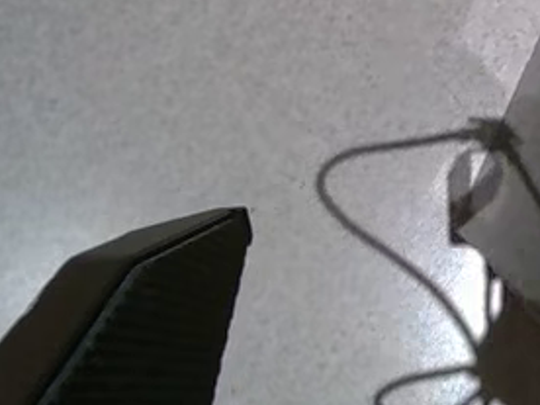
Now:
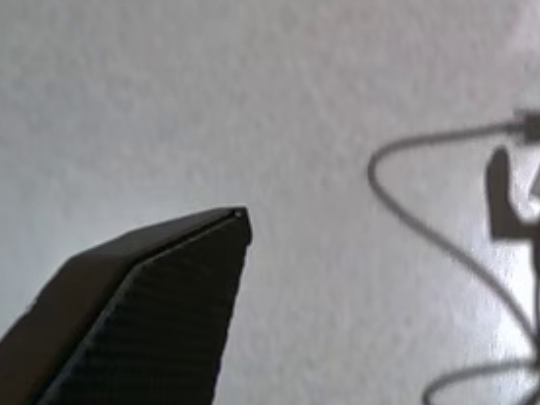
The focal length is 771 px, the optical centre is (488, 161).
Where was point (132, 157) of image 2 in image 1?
[60, 179]
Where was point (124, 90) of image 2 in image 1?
[54, 112]
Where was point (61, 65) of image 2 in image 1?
out of view
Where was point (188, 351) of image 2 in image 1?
on the gripper
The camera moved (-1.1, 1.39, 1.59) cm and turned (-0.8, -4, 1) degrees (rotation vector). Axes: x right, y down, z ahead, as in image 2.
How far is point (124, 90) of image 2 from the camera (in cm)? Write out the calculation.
Same point in image 1: (54, 112)
Lens distortion: too large to triangulate
Depth ≈ 56.7 cm
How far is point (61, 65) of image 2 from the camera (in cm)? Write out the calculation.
Same point in image 1: out of view, so can't triangulate
Depth ≈ 57.3 cm
